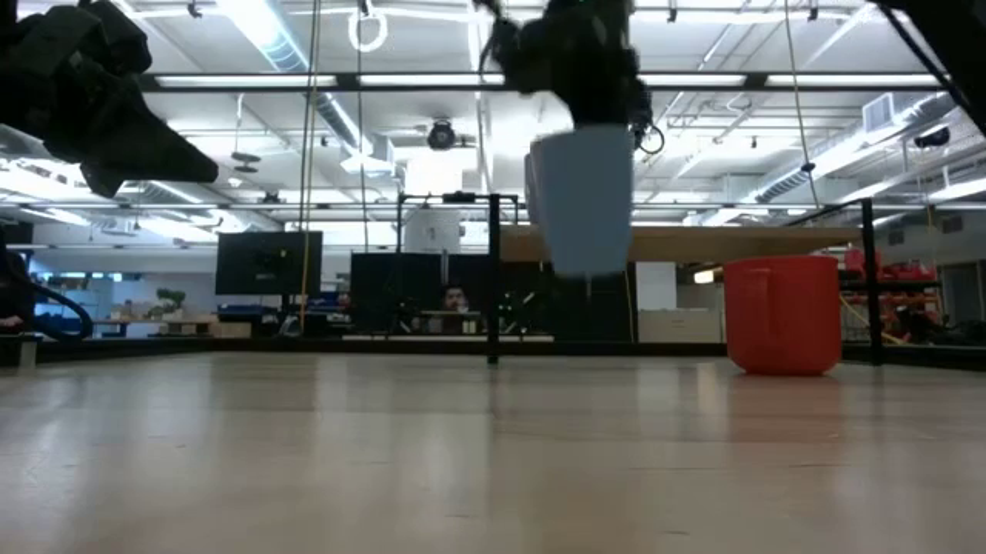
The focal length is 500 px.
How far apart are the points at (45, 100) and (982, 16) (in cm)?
64.0
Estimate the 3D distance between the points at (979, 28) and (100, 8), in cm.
64.7
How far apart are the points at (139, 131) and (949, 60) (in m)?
0.63
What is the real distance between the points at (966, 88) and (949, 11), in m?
0.06
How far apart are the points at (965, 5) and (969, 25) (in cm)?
1.5
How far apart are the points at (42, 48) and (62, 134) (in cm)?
10.7
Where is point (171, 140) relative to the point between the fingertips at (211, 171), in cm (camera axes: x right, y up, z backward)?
-1.6, 1.8, 2.4
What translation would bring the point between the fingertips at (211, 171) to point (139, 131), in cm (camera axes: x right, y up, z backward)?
-3.3, 2.2, 3.4
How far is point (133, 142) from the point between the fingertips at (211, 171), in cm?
5.4
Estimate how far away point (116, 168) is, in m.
0.38
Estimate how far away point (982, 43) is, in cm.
37.7
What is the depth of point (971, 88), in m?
0.40
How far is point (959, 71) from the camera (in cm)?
40.1
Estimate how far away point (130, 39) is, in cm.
37.8
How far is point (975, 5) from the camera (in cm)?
37.7
